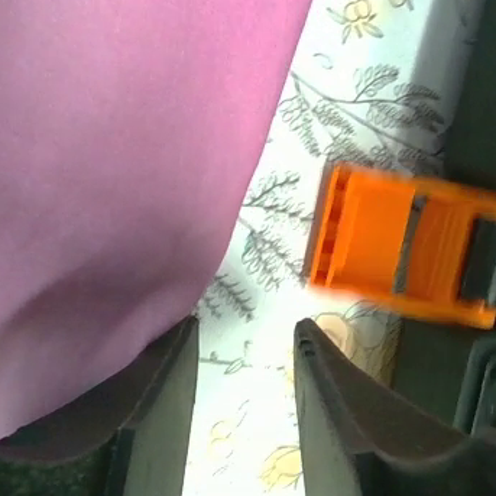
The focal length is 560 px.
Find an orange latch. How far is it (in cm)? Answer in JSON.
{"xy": [395, 232], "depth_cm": 15.9}
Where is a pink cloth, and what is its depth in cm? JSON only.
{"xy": [36, 93], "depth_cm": 11.7}
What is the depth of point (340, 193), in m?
0.157
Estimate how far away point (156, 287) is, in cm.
14.2
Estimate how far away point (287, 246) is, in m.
0.160
